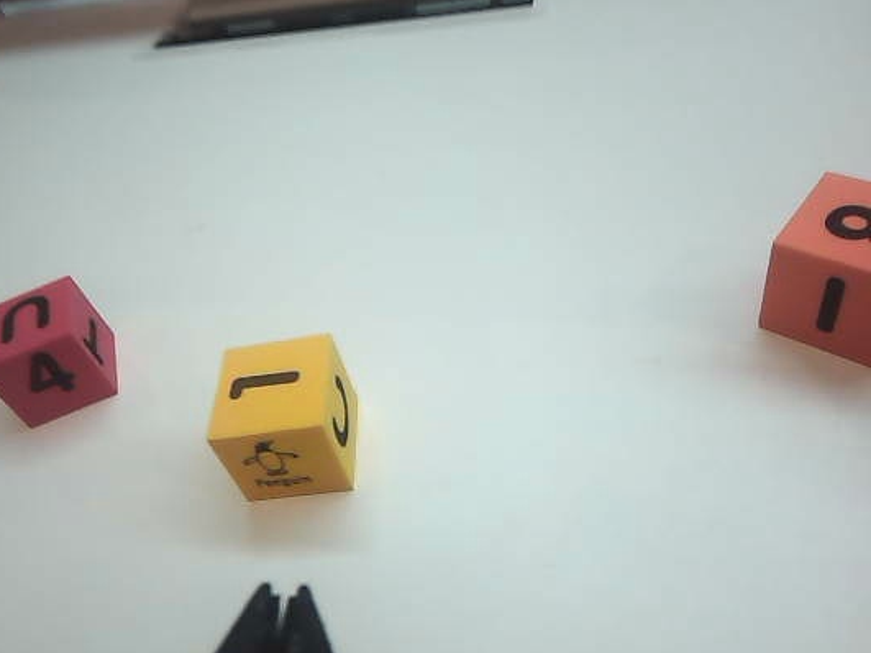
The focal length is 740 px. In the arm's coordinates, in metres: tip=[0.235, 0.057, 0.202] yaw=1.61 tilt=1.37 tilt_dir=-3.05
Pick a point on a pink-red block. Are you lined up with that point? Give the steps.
Pink-red block: at (48, 350)
Where the gripper would land if it went straight down: below the picture
Gap right in the picture ~ -0.188 m
Gap up in the picture ~ 0.218 m
Picture right, in the arm's axes = (cos(yaw), sin(yaw)) = (cos(1.61), sin(1.61)) = (-0.039, 0.999)
Picture up, in the arm's axes = (-sin(yaw), cos(yaw)) = (-0.999, -0.039)
Move = gap right * picture right + gap up * picture up = -0.188 * (-0.039, 0.999) + 0.218 * (-0.999, -0.039) = (-0.210, -0.196) m
Goal = tip + move = (0.235, 0.057) + (-0.210, -0.196) = (0.025, -0.139) m
Distance to move = sqrt((-0.210)**2 + (-0.196)**2) = 0.287 m
Lined up (within 0.02 m)? 0.287 >= 0.02, so no
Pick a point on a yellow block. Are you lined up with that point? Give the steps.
Yellow block: at (284, 417)
Where the gripper would land if it went straight down: below the picture
Gap right in the picture ~ -0.055 m
Gap up in the picture ~ 0.149 m
Picture right, in the arm's axes = (cos(yaw), sin(yaw)) = (cos(1.61), sin(1.61)) = (-0.039, 0.999)
Picture up, in the arm's axes = (-sin(yaw), cos(yaw)) = (-0.999, -0.039)
Move = gap right * picture right + gap up * picture up = -0.055 * (-0.039, 0.999) + 0.149 * (-0.999, -0.039) = (-0.147, -0.061) m
Goal = tip + move = (0.235, 0.057) + (-0.147, -0.061) = (0.088, -0.004) m
Distance to move = sqrt((-0.147)**2 + (-0.061)**2) = 0.159 m
Lined up (within 0.02 m)? 0.159 >= 0.02, so no
